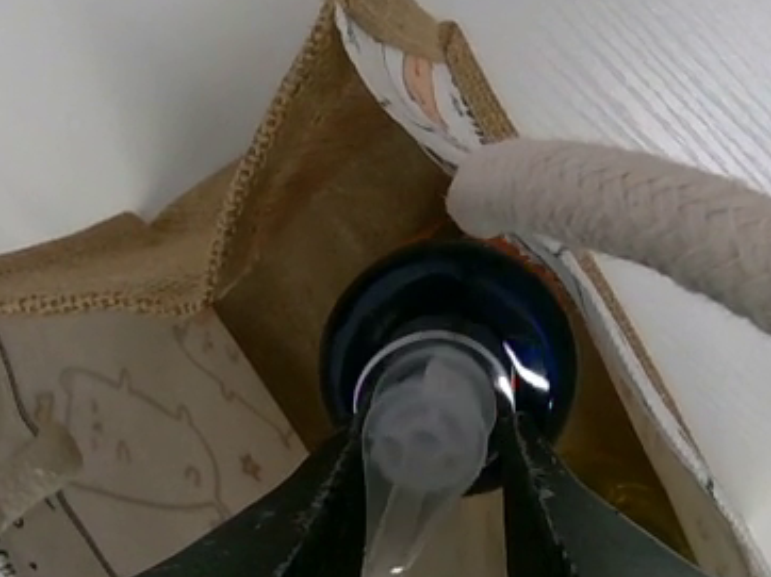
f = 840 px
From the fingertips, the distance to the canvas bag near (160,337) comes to 14 cm.
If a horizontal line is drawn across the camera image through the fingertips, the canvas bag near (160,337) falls above it.
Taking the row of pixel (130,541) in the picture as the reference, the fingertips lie above it.
